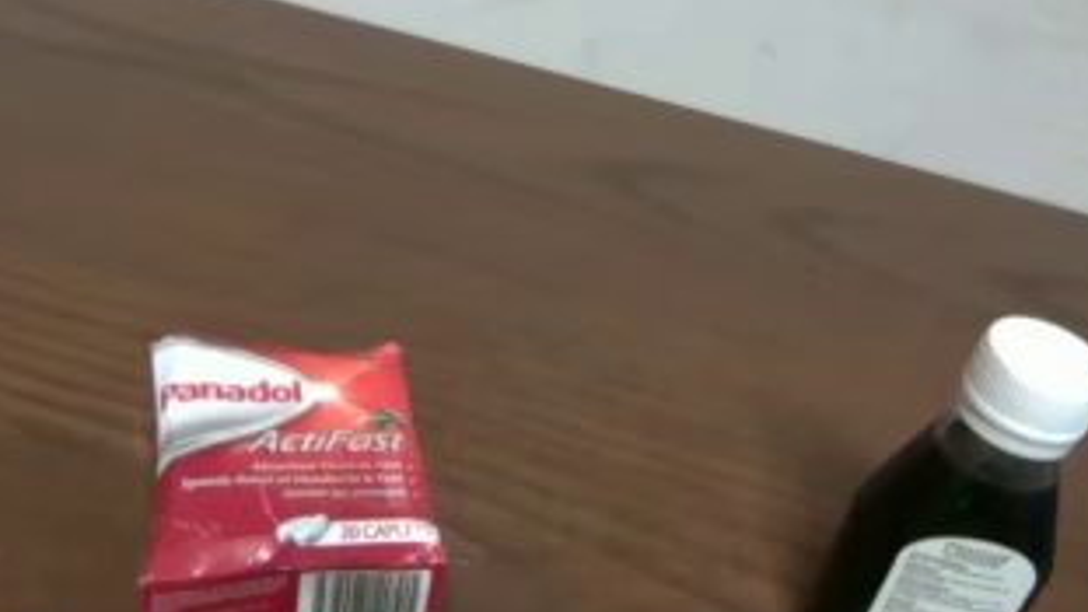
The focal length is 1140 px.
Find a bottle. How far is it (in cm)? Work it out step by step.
Pixel: (942, 554)
Opposite edges: (877, 472), (1052, 560)
Size in pixels = sqrt((1052 - 877)^2 + (560 - 472)^2) = 196 px
Real size: about 4.6 cm
Depth = focal length * real size / size in pixels = 1140 * 4.6 / 196 = 26.8 cm
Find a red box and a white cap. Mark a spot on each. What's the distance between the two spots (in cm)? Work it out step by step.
Red box: at (295, 561), depth: about 26.5 cm
White cap: at (1037, 379), depth: about 25.5 cm
Difference across the image: about 17.5 cm
Depth difference = 26.5 - 25.5 = 1.0 cm
Straight-line distance = sqrt(difference across the image^2 + depth difference^2) = sqrt(17.5^2 + 1.0^2) = 17.5 cm
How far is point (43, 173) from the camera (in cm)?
43.7
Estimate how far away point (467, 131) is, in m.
0.540
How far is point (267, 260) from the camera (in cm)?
42.0
